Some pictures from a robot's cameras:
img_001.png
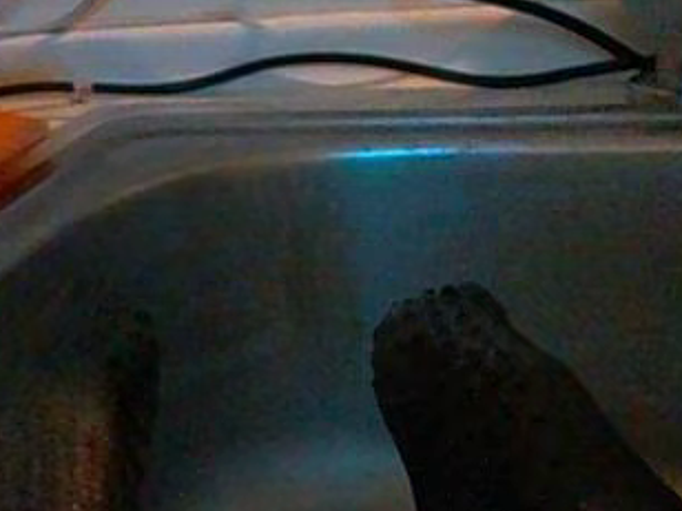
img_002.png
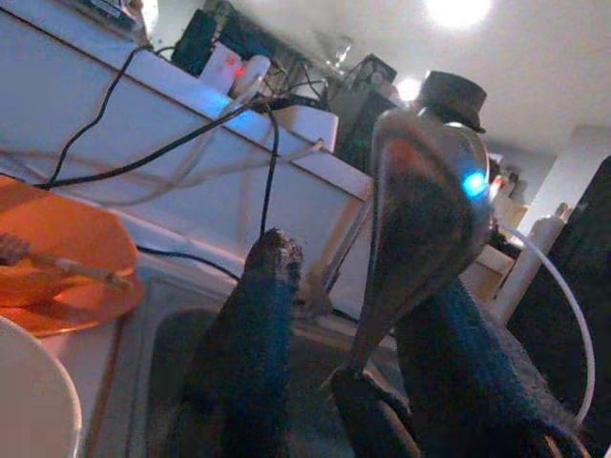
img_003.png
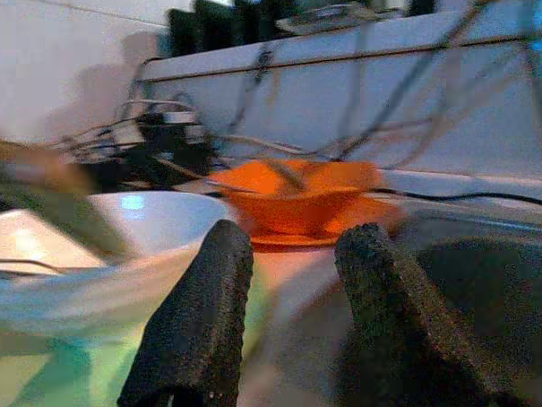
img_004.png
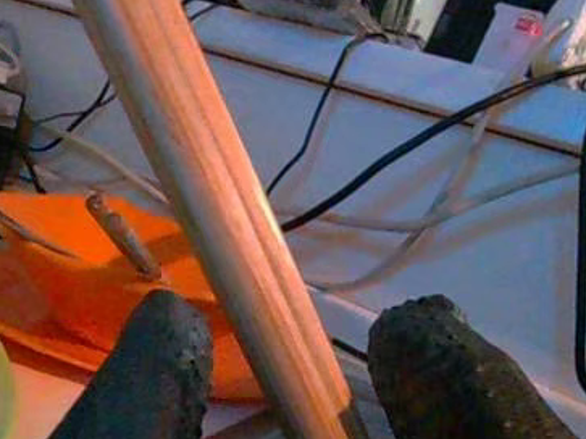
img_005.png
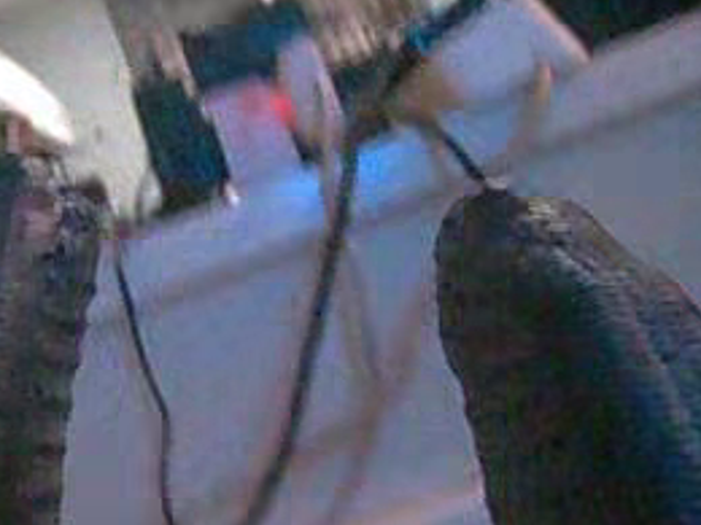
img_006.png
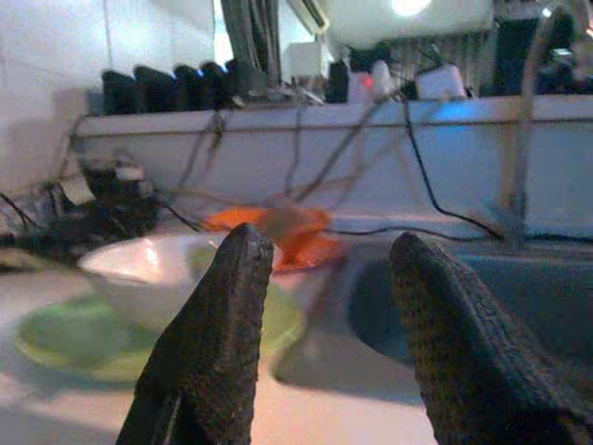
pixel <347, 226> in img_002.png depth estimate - 22.7 in
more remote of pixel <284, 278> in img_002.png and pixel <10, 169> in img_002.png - pixel <10, 169> in img_002.png
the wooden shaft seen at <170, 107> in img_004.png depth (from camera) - 3.4 in
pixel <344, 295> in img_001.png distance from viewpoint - 14.2 in
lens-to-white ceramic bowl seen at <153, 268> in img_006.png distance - 13.1 in
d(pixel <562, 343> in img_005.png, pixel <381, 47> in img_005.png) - 22.1 in
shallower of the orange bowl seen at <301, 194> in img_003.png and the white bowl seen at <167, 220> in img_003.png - the white bowl
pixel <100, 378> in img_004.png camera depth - 3.1 in
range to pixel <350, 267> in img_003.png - 3.8 in
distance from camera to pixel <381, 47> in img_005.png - 24.7 in
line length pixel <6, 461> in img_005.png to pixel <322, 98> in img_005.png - 21.2 in
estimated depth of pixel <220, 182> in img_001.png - 14.1 in
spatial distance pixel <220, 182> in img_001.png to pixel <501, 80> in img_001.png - 5.7 in
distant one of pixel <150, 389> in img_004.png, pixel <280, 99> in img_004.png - pixel <280, 99> in img_004.png
